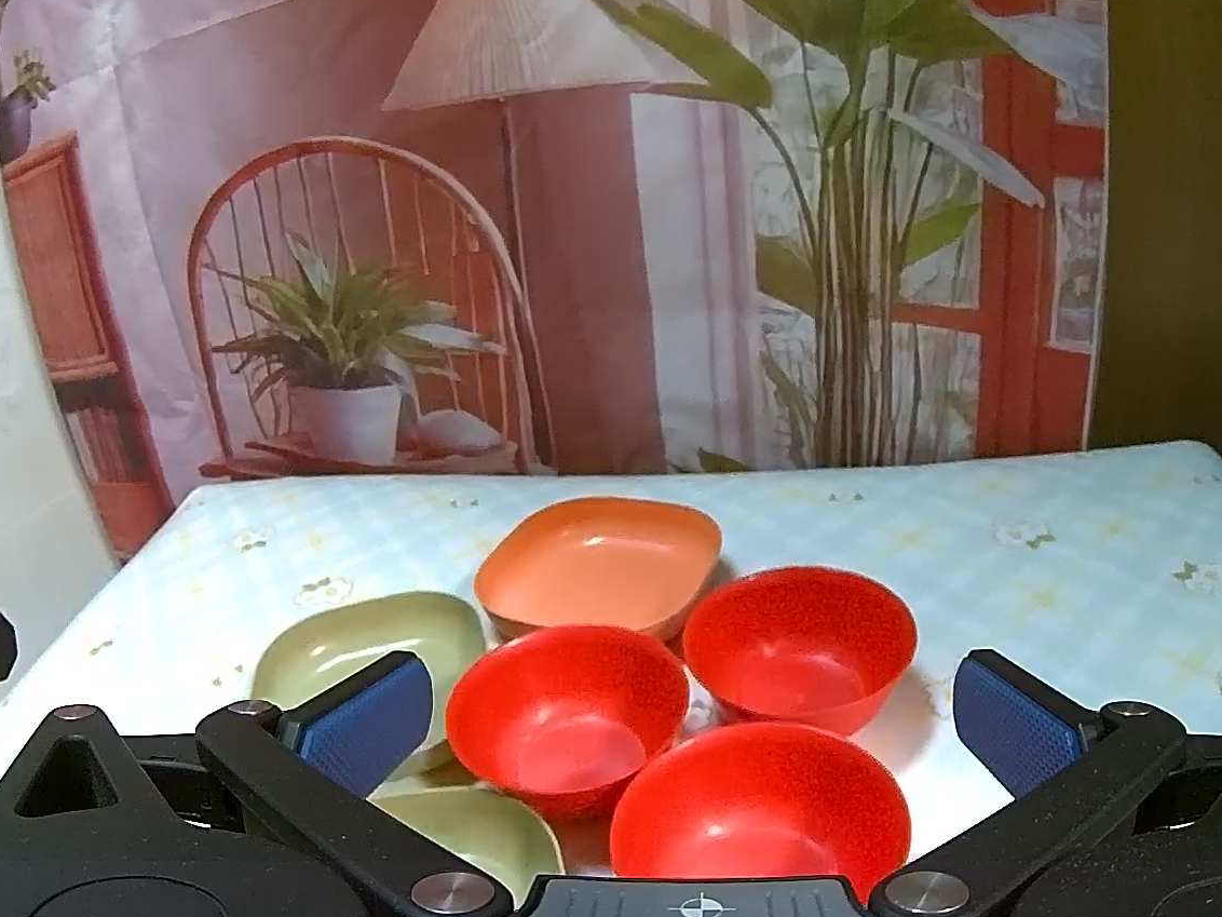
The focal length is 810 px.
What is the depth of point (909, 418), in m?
0.687
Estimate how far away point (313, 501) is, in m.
0.677
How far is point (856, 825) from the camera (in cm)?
30.8
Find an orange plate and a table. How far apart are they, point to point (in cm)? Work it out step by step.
Orange plate: pixel (598, 563), depth ≈ 54.1 cm
Table: pixel (1105, 529), depth ≈ 52.8 cm
Gap across the image ≈ 36.3 cm
Depth gap = 54.1 − 52.8 = 1.3 cm
Total distance = √(gap across the image² + depth gap²) = √(36.3² + 1.3²) = 36.3 cm
